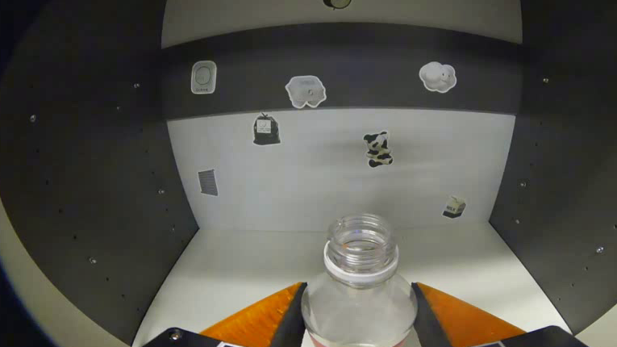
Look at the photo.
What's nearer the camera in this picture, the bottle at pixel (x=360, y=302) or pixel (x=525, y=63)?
the bottle at pixel (x=360, y=302)
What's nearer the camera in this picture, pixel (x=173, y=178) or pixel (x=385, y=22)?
pixel (x=385, y=22)
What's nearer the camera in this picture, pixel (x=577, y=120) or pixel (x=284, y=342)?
pixel (x=284, y=342)
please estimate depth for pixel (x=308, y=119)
about 30.2 cm
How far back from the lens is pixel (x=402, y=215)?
about 34.6 cm
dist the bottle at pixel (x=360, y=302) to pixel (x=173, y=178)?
about 33.7 cm
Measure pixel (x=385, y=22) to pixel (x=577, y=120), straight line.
about 24.5 cm
